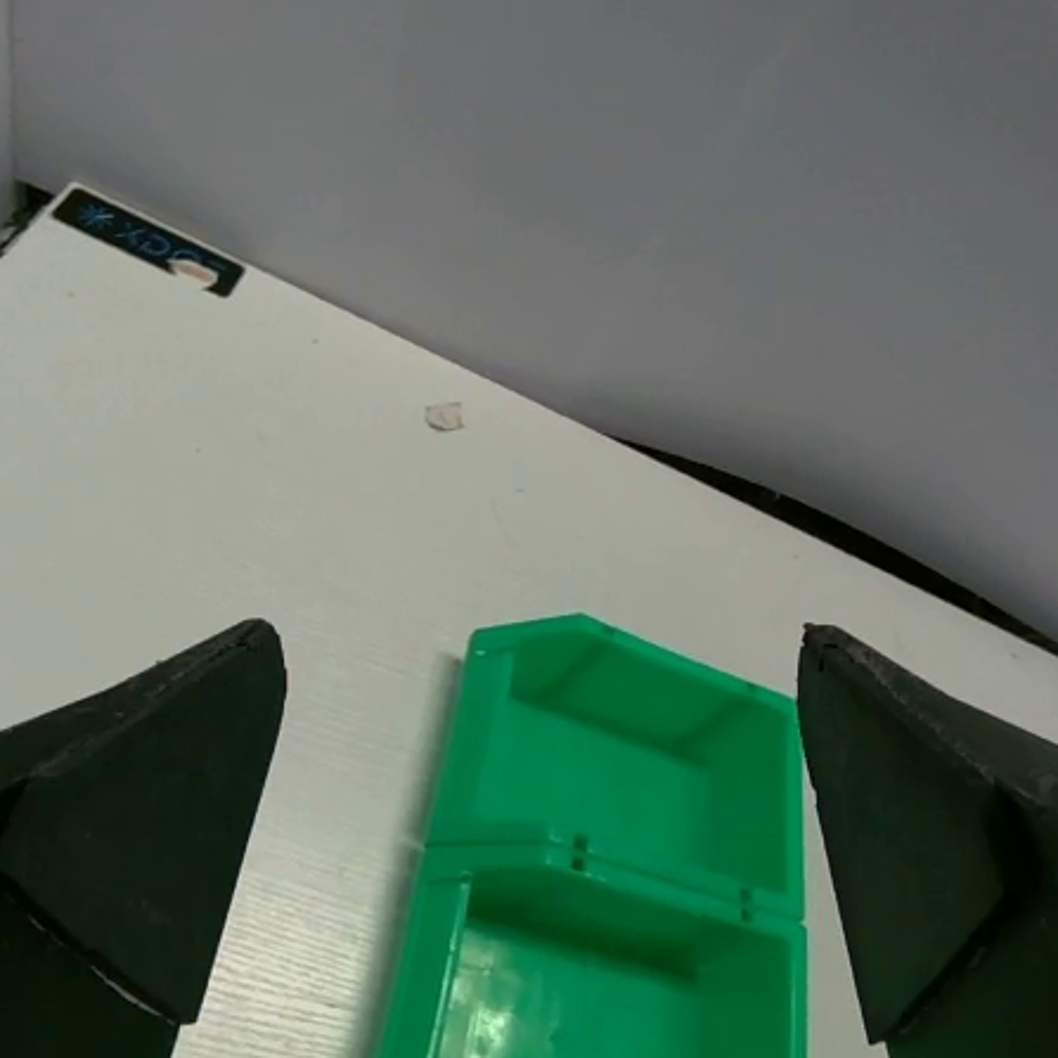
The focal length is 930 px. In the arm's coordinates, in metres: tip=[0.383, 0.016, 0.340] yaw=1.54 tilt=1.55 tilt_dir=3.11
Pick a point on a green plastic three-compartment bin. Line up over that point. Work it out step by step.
Green plastic three-compartment bin: pixel (611, 791)
Where the gripper would land: (188, 1014)
Gap right in the image ≈ 0.195 m
Gap up in the image ≈ 0.133 m
Image right, in the arm's axes = (cos(yaw), sin(yaw)) = (cos(1.54), sin(1.54)) = (0.031, 1.000)
Image up, in the arm's axes = (-sin(yaw), cos(yaw)) = (-1.000, 0.031)
Move = gap right × image right + gap up × image up = 0.195 × (0.031, 1.000) + 0.133 × (-1.000, 0.031) = (-0.127, 0.199) m
Goal = tip + move = (0.383, 0.016) + (-0.127, 0.199) = (0.256, 0.215) m
Length of the move = √((-0.127)² + 0.199²) = 0.236 m
Lined up already (within 0.02 m)? 0.236 ≥ 0.02, so no
